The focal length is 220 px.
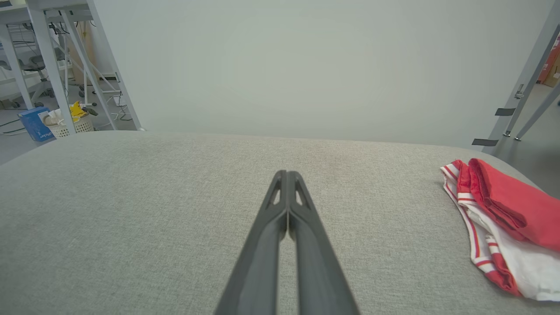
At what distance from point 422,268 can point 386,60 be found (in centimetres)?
50.5

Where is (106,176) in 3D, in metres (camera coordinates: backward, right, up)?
(-0.360, -0.293, -0.033)

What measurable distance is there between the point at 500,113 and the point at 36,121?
238.2 cm

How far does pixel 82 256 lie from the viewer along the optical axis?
0.238 meters

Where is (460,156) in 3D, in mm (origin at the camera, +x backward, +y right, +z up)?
(-406, 354, 1)

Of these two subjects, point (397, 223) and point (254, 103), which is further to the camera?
point (254, 103)

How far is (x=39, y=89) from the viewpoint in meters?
2.230

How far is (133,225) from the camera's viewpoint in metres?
0.269

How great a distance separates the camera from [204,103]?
28.78 inches

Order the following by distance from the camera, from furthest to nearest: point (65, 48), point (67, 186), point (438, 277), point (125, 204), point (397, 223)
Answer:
1. point (65, 48)
2. point (67, 186)
3. point (125, 204)
4. point (397, 223)
5. point (438, 277)

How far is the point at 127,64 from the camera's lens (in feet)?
2.348

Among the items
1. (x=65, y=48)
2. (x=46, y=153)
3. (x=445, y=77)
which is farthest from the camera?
(x=65, y=48)

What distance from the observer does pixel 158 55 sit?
2.205ft

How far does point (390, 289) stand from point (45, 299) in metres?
0.340

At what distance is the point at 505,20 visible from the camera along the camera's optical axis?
17.43 inches

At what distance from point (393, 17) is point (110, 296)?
27.44 inches

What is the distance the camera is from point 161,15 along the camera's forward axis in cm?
60.5

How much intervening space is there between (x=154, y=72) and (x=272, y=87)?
40.8 cm

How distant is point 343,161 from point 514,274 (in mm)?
243

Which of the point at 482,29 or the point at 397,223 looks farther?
the point at 482,29

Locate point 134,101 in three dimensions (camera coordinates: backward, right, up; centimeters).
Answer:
(-79.5, -53.7, 20.6)

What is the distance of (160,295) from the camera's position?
0.202 metres

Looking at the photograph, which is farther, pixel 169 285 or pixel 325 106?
pixel 325 106
